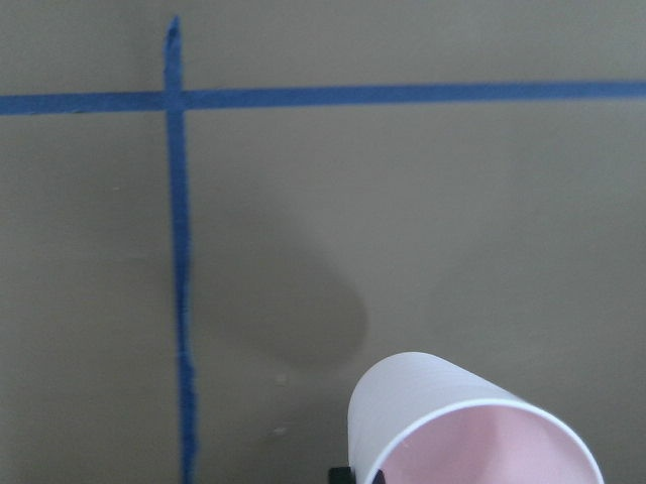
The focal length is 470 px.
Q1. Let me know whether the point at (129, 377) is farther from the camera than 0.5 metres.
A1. No

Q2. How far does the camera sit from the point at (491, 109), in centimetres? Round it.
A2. 26 centimetres

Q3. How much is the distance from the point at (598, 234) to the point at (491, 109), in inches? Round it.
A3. 4 inches

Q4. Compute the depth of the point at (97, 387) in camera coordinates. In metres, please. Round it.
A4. 0.26 metres

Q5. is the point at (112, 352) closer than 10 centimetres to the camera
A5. No

